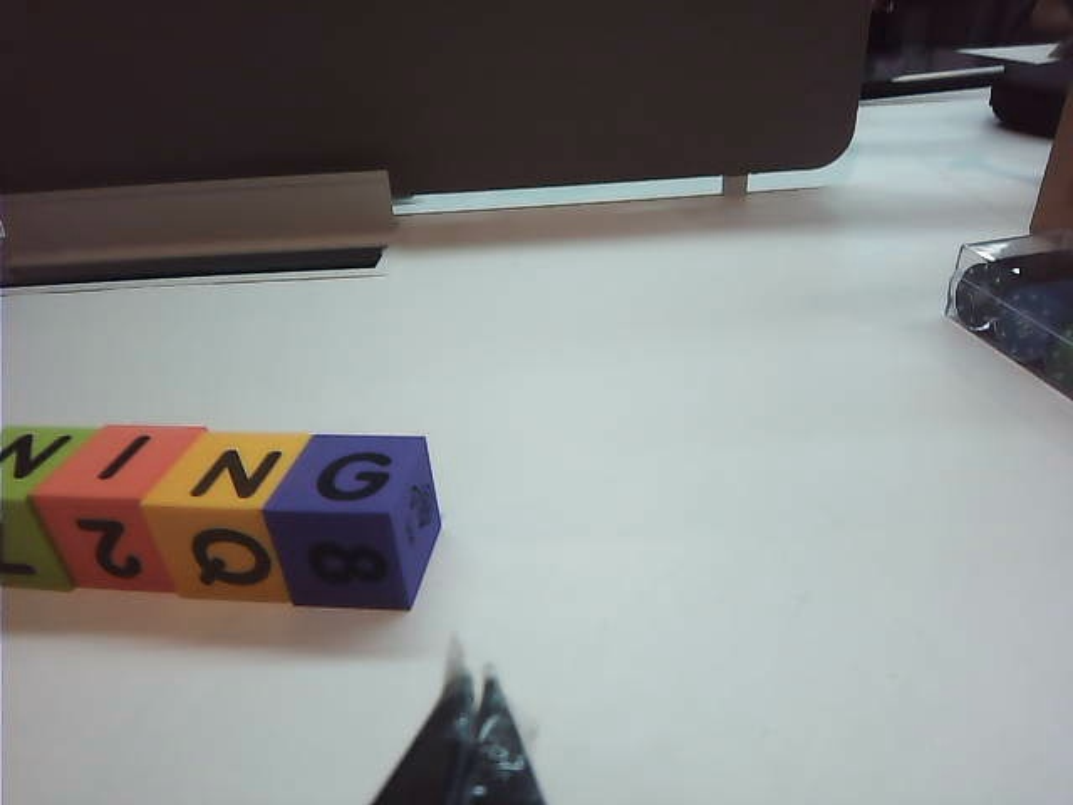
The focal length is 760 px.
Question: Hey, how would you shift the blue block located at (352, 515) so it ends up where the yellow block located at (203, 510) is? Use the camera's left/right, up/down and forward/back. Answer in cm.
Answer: left 6.0; up 0.1; forward 0.9

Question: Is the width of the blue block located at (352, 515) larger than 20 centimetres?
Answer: No.

